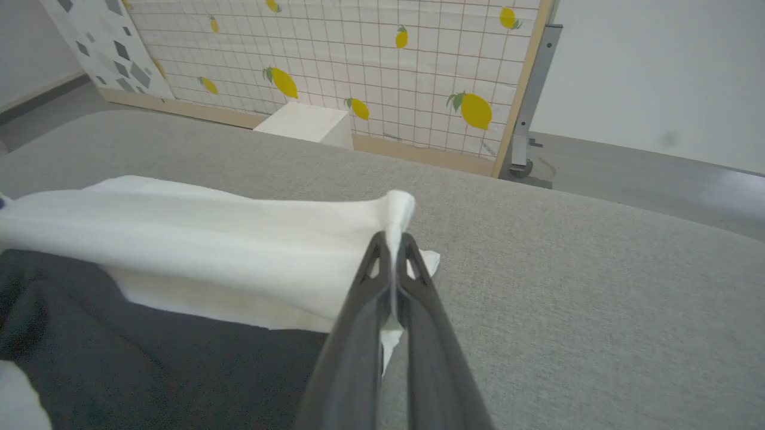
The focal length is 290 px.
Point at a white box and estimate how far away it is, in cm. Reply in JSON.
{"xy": [301, 121], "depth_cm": 86.8}
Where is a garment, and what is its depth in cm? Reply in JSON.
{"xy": [131, 366], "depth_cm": 18.1}
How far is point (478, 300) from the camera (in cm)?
21.8
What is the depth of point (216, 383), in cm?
17.6
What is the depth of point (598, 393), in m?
0.17
